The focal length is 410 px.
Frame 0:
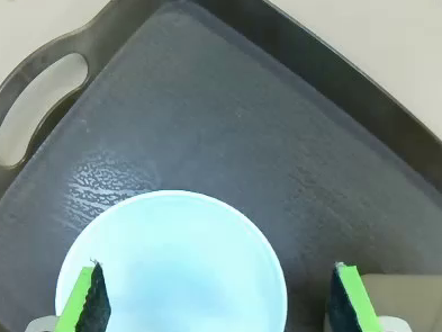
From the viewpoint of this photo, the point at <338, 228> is 10.3 inches away.
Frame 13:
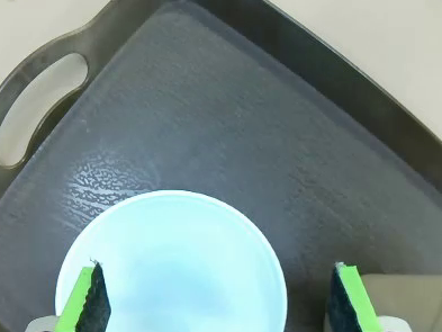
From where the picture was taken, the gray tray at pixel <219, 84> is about 10.4 inches away.
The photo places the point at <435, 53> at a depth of 11.9 inches.
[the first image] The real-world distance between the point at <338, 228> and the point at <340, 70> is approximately 4.1 inches.
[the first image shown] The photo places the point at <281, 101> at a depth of 10.6 inches.
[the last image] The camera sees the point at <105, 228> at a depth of 7.4 inches.
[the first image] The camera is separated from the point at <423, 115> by 11.4 inches.
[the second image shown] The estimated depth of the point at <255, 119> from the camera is 10.4 inches.
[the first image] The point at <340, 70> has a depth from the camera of 10.2 inches.
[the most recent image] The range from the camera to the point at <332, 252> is 10.1 inches.
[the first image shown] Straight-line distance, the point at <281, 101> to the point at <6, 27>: 7.9 inches.
